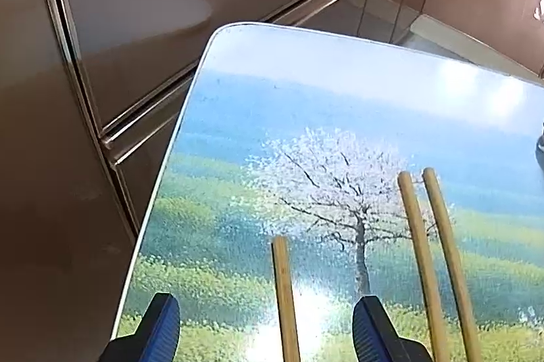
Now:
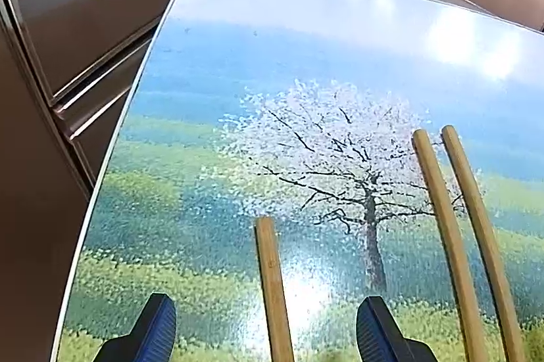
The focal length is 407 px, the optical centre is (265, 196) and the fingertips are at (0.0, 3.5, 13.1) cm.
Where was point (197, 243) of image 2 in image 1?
[228, 254]
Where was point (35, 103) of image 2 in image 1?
[87, 133]
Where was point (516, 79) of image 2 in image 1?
[497, 128]
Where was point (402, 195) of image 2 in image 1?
[386, 223]
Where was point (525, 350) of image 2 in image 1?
[482, 347]
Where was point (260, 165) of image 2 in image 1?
[277, 197]
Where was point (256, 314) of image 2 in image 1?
[271, 307]
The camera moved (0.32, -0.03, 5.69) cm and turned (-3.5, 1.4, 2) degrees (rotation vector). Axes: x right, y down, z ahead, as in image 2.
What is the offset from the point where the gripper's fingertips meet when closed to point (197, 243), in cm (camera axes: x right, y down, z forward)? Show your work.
Same point in image 1: (228, 254)
Lens distortion: small
Corrected for the turn = (228, 254) rotated by (3.5, -1.4, -2) degrees = (220, 230)
Parallax in x = 220 − 197 = 23 px
Pixels from centre = 220 − 265 = -45 px
Depth = (focal length × move right − pixels from centre × move ahead) / parallax = (407 × 0.32 − (-45) × 5.69) / 23 = (130.24 − (-256.05)) / 23 = 386.29 / 23 = 16.8 cm
Right of the camera = (x − centre x) × depth / focal length = (197 − 265) × 16.8 / 407 = -2.8 cm
Down from the camera = (y − centre y) × depth / focal length = (243 − 196) × 16.8 / 407 = 1.9 cm
Offset = (right, down, depth) − fingertips = (-2.8, 1.9, 16.8) − (0.0, 3.5, 13.1) = (-2.8, -1.6, 3.7) cm
Between the fingers? no
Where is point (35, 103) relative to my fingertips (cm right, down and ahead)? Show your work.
Same point in image 1: (87, 133)
Lens distortion: too large to triangulate
Depth ≈ 23.3 cm
Right of the camera ≈ -15.3 cm
Down from the camera ≈ -6.2 cm
Offset = (right, down, depth) − fingertips = (-15.3, -6.2, 23.3) − (0.0, 3.5, 13.1) = (-15.3, -9.7, 10.2) cm
Between the fingers? no
